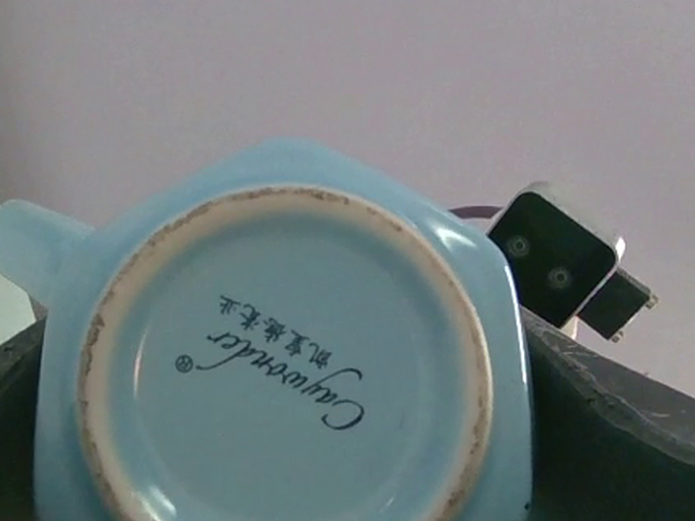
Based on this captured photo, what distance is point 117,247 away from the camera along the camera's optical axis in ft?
0.28

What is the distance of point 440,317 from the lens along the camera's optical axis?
0.08 meters

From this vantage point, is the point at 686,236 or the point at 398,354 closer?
the point at 398,354

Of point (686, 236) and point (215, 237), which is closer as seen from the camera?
point (215, 237)

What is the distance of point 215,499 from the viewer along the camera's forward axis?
0.266 feet

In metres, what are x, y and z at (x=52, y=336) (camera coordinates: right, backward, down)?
(-0.037, -0.086, 0.010)

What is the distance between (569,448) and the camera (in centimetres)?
9.7

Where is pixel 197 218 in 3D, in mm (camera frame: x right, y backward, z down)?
(-18, -82, -5)

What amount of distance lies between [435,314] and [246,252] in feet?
0.08

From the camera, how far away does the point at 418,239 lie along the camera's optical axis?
3.33 inches

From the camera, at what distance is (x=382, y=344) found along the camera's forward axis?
0.277 feet

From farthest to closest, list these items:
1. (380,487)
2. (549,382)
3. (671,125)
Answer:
1. (671,125)
2. (549,382)
3. (380,487)

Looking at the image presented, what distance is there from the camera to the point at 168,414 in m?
0.08

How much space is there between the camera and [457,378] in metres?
0.08

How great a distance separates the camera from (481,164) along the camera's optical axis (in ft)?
2.17

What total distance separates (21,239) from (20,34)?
632 millimetres

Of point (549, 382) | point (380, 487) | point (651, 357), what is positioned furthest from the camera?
point (651, 357)

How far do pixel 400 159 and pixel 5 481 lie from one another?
60.2 centimetres

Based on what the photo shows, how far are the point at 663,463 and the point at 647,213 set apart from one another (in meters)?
0.64

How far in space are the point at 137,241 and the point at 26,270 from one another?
0.242ft

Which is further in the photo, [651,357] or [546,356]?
[651,357]

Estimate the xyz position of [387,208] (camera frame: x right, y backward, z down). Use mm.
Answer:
(5, -86, -6)
